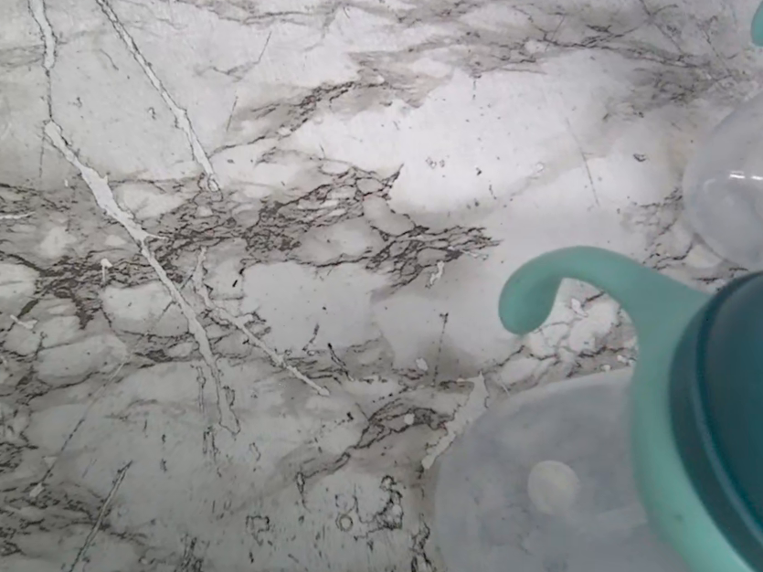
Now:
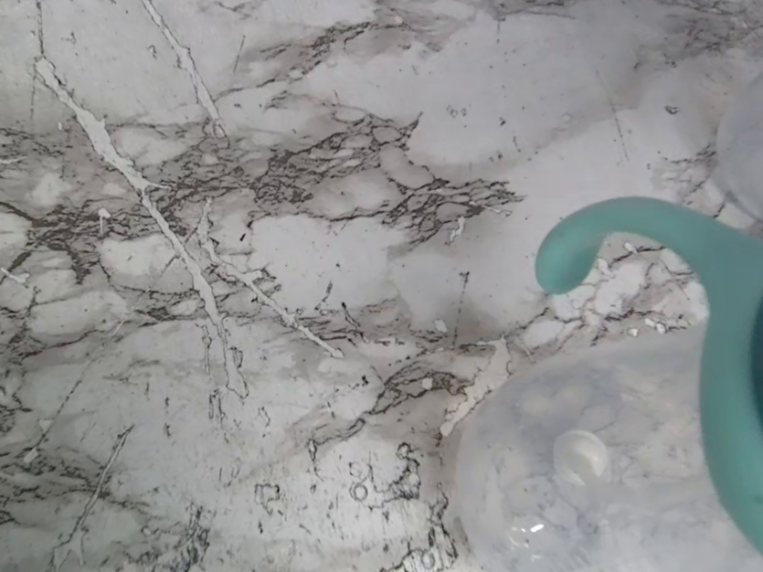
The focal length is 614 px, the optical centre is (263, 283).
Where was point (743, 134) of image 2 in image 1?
[708, 179]
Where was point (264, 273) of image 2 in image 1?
[255, 317]
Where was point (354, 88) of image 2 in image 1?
[339, 142]
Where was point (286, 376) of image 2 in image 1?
[275, 413]
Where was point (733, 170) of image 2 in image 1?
[699, 213]
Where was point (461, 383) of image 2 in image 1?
[442, 418]
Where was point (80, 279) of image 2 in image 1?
[84, 324]
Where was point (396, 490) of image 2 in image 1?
[379, 520]
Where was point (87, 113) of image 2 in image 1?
[91, 171]
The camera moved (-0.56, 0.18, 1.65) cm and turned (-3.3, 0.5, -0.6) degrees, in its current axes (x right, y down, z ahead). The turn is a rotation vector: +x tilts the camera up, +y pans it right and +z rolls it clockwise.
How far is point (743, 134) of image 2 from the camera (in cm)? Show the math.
Same point in image 1: (708, 179)
Lens distortion: small, but non-square pixels can throw off triangulation
Estimated depth ≈ 27.6 cm
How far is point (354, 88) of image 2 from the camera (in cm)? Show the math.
Same point in image 1: (339, 142)
Lens distortion: small, but non-square pixels can throw off triangulation
Estimated depth ≈ 26.6 cm
